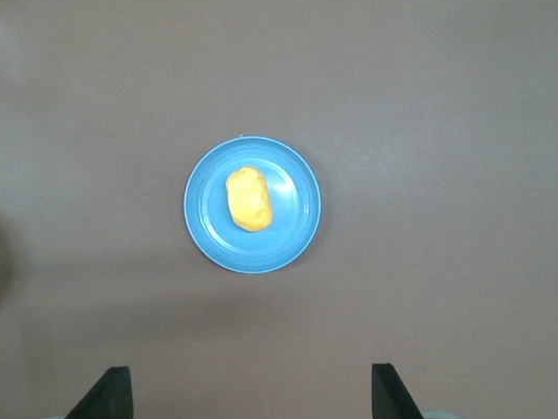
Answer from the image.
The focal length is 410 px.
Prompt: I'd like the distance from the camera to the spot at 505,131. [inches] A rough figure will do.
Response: Its depth is about 23 inches.

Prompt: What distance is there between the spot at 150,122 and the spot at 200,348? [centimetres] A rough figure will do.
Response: Around 35 centimetres, point to point.

